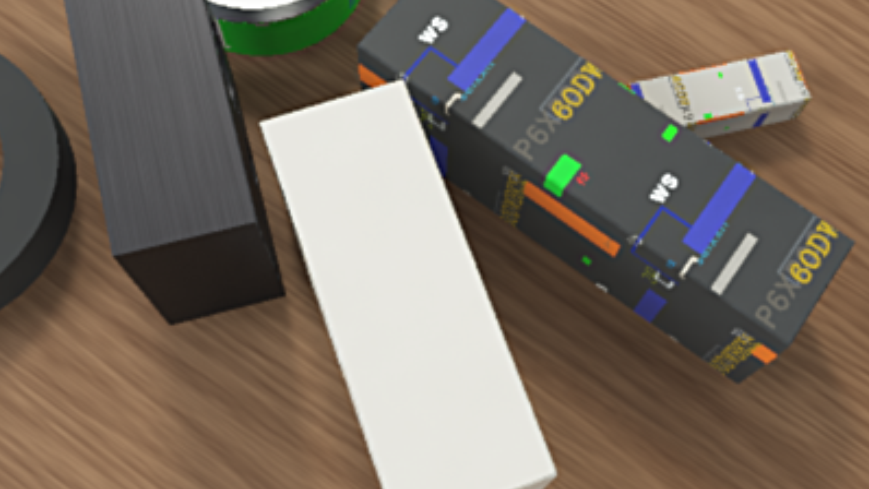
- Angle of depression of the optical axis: 71 degrees
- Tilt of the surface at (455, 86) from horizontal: 0 degrees
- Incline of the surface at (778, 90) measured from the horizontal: 1 degree
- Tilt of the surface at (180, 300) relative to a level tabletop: 90 degrees
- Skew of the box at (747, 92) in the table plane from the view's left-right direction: 14 degrees
